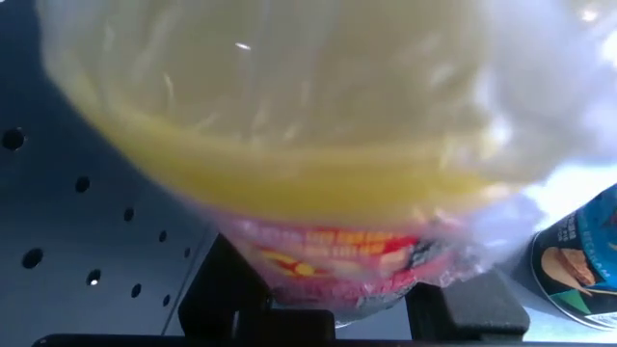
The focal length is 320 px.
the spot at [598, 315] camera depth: 6.8in
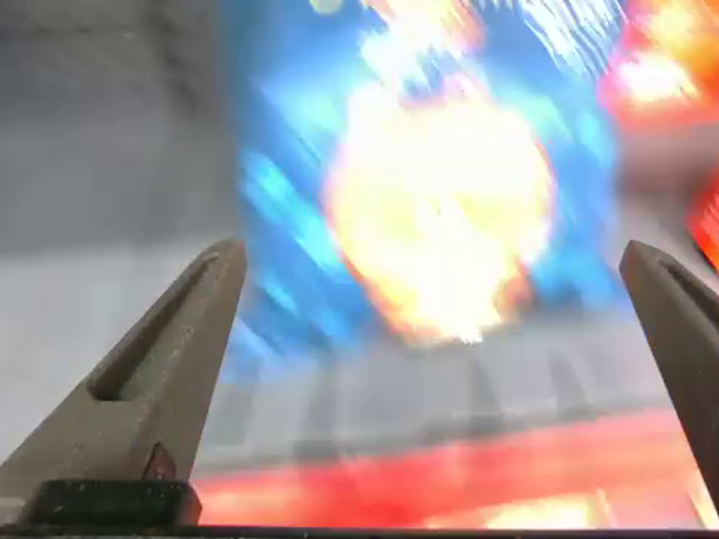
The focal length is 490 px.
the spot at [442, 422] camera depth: 8.4in
